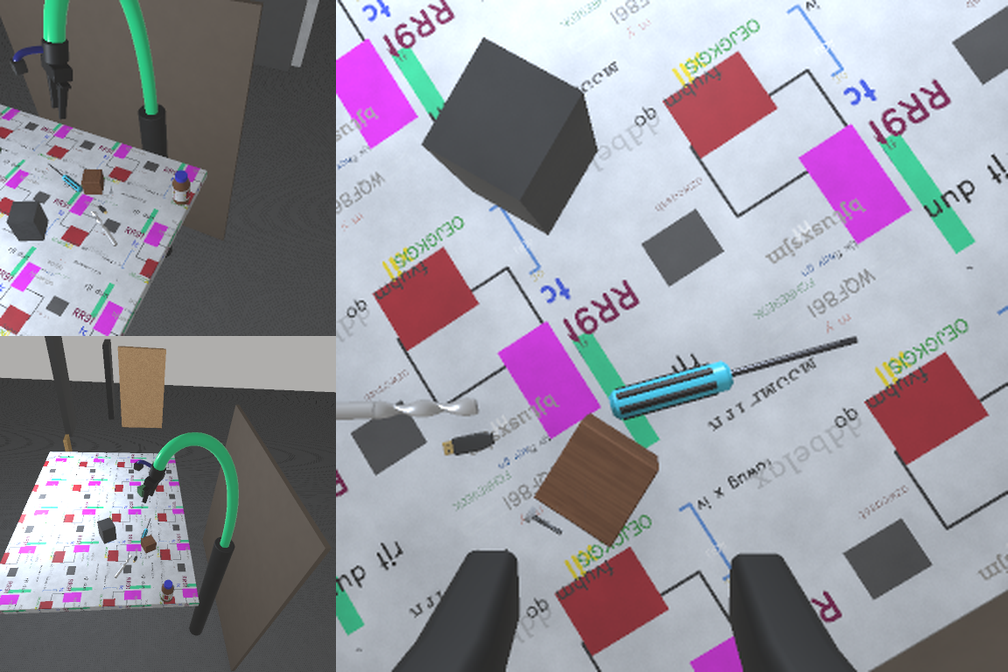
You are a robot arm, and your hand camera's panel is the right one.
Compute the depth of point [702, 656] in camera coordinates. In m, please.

About 0.365m

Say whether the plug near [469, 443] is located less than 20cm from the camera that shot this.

No

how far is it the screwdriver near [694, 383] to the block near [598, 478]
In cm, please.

About 7.9cm

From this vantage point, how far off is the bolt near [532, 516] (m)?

About 0.357m

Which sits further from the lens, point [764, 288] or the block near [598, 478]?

Point [764, 288]

